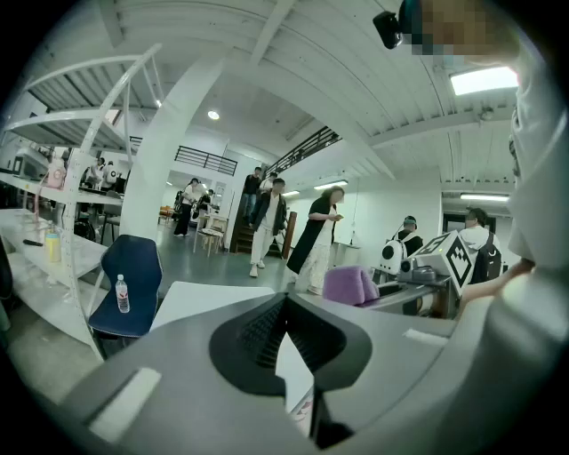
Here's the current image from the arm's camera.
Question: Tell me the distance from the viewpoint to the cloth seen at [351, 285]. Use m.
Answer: ~0.12 m.

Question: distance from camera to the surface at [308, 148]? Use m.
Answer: ~3.77 m.

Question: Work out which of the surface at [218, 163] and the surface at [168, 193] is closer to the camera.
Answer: The surface at [168, 193].

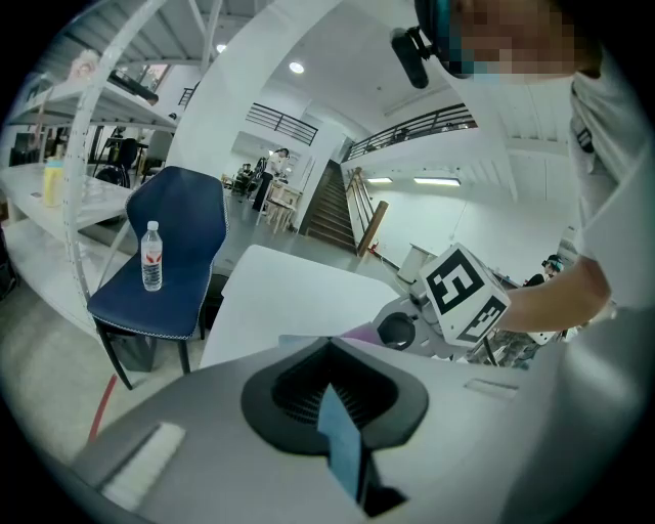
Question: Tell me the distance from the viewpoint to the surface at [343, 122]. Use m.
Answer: ~4.64 m.

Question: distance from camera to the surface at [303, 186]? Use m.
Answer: ~2.93 m.

